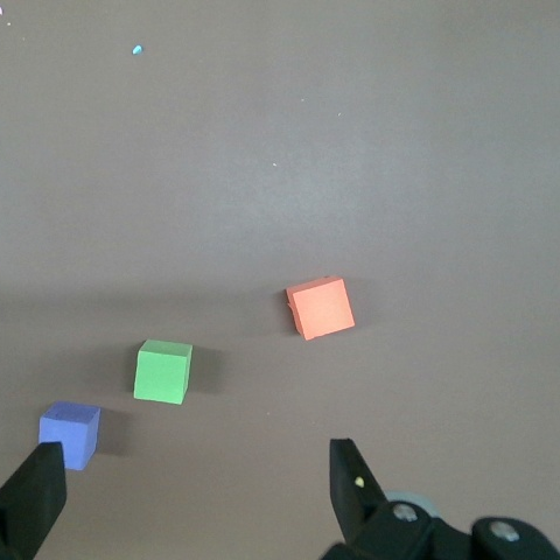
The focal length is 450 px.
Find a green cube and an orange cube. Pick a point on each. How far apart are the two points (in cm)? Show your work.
Green cube: at (161, 379), depth ≈ 54.1 cm
Orange cube: at (320, 302), depth ≈ 52.8 cm
Gap in the image plane ≈ 20.9 cm
Depth gap = 54.1 − 52.8 = 1.3 cm
Total distance = √(gap in the image plane² + depth gap²) = √(20.9² + 1.3²) = 20.9 cm
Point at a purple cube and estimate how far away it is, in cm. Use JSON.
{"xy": [68, 422], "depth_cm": 54.7}
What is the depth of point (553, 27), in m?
0.550
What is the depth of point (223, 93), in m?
0.560
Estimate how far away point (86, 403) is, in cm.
60.4
